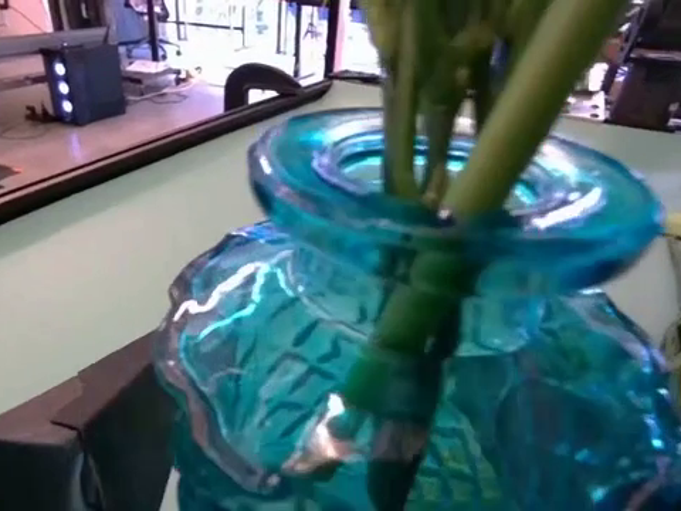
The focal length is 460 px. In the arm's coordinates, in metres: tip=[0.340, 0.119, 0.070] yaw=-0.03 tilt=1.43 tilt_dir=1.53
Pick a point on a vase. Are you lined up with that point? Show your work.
Vase: at (546, 432)
Where the gripper would land, going straight down: below the picture
Offset right in the picture ≈ 0.024 m
Offset up in the picture ≈ -0.044 m, ignoring height (the point only appears above the landing spot because of the viewpoint)
Picture right, in the arm's axes = (cos(yaw), sin(yaw)) = (cos(-0.03), sin(-0.03)) = (1.000, -0.030)
Picture up, in the arm's axes = (-sin(yaw), cos(yaw)) = (0.030, 1.000)
Move = offset right × picture right + offset up × picture up = 0.024 × (1.000, -0.030) + (-0.044) × (0.030, 1.000) = (0.023, -0.045) m
New position = tip + move = (0.340, 0.119) + (0.023, -0.045) = (0.363, 0.074) m
Length of the move = √(0.023² + (-0.045)²) = 0.051 m
Lined up (within 0.02 m)? 0.051 ≥ 0.02, so no
